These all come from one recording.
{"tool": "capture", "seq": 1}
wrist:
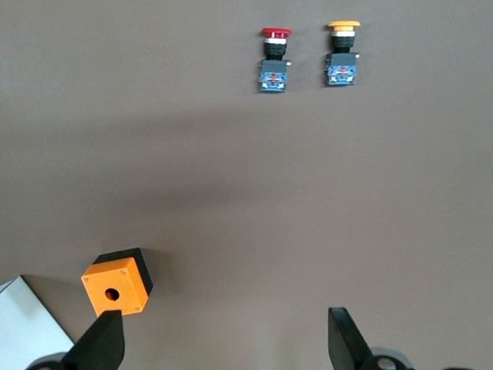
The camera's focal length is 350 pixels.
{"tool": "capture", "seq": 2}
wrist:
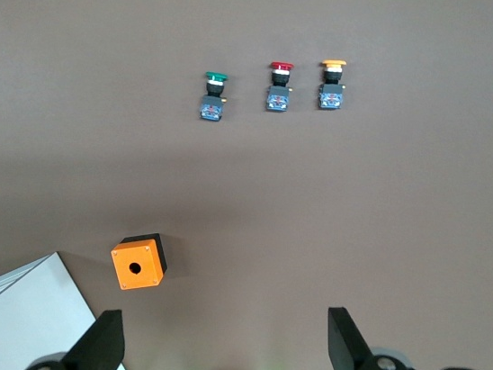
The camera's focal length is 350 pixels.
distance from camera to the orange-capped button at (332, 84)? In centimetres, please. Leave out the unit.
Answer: 57.5
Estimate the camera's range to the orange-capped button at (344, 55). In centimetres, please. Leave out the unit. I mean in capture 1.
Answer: 43.9
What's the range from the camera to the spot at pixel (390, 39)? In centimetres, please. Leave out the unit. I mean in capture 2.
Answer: 57.4
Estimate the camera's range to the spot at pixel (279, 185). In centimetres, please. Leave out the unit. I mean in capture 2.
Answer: 63.8
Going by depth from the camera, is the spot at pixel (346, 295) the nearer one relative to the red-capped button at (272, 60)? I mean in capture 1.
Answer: No.
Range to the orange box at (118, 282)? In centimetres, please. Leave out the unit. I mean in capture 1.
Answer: 50.7
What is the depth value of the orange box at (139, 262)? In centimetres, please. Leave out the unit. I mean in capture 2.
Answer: 61.7
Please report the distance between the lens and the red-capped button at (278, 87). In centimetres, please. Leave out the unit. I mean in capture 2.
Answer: 57.4
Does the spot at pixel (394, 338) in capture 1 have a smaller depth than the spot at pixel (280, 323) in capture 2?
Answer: Yes.
